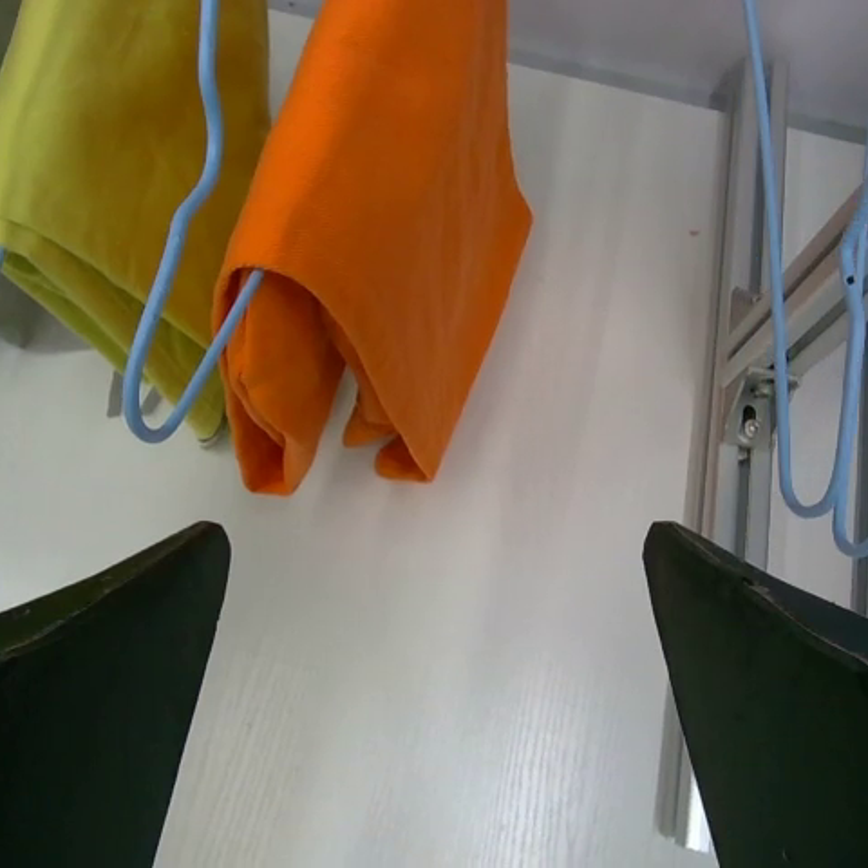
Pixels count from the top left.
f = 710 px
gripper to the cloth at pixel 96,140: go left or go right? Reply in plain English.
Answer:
Left for the cloth at pixel 96,140.
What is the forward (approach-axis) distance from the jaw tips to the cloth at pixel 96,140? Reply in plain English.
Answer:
Close to 174 mm.
